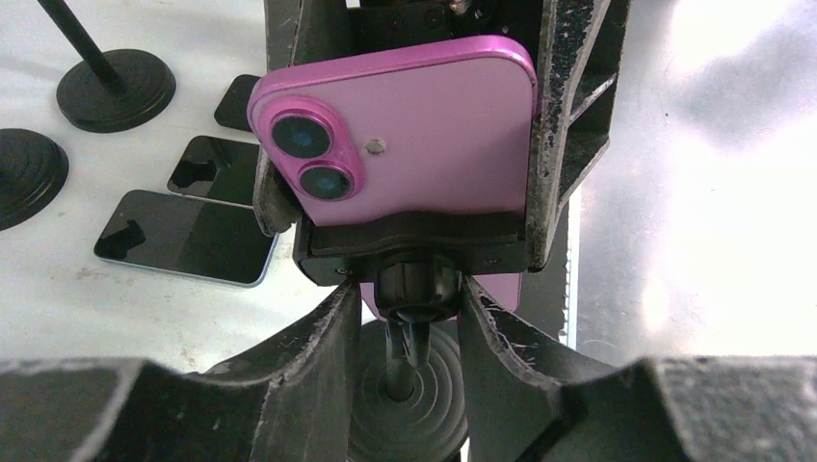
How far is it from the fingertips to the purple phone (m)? 0.064
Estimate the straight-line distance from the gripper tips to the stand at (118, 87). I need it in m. 0.447
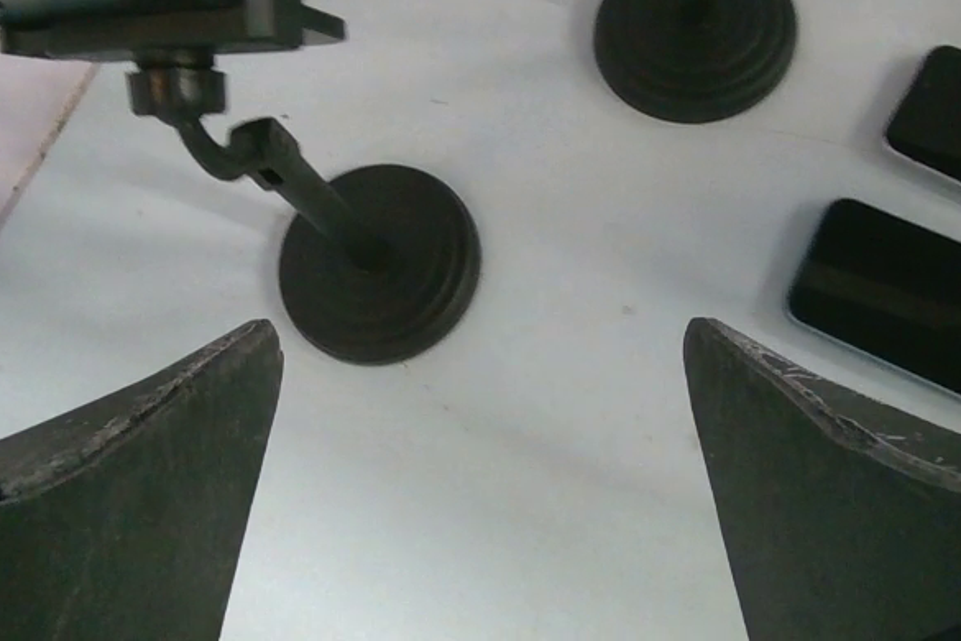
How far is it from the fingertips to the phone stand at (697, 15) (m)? 0.303
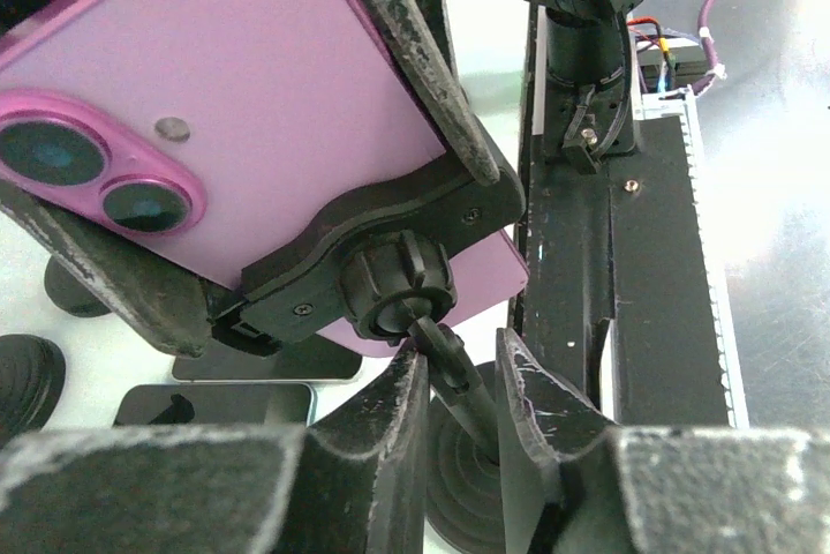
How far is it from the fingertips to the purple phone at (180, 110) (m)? 0.093
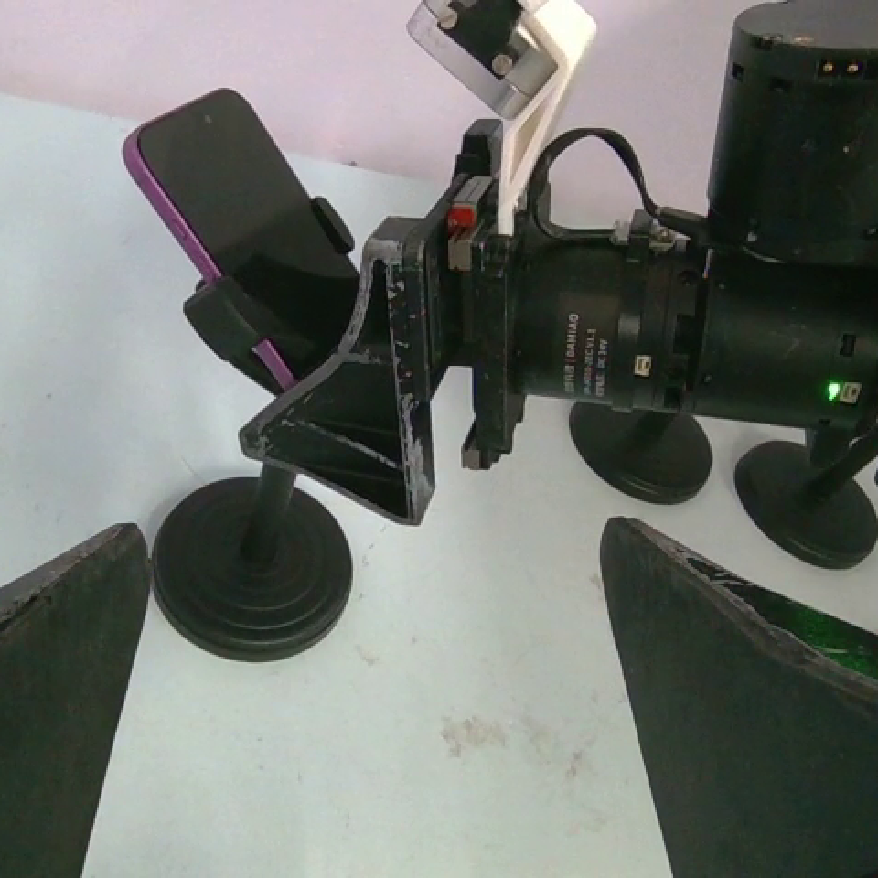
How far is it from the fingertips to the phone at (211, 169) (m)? 0.178
